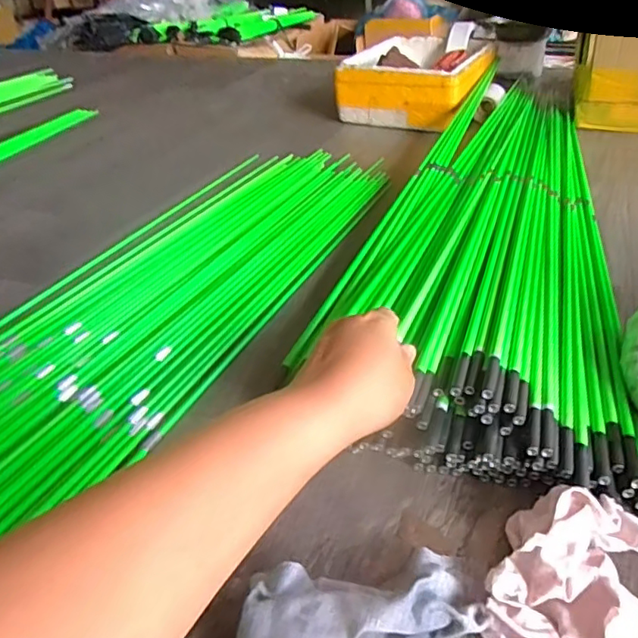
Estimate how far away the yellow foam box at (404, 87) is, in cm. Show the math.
Opposite edges: (335, 68), (480, 79)
Actual span ≈ 27.9 cm
Span in pixels = sqrt((480 - 335)^2 + (79 - 68)^2) = 145 px
Focal length ≈ 560 px
Depth = focal length * actual span / span in pixels = 560 * 27.9 / 145 = 107.8 cm
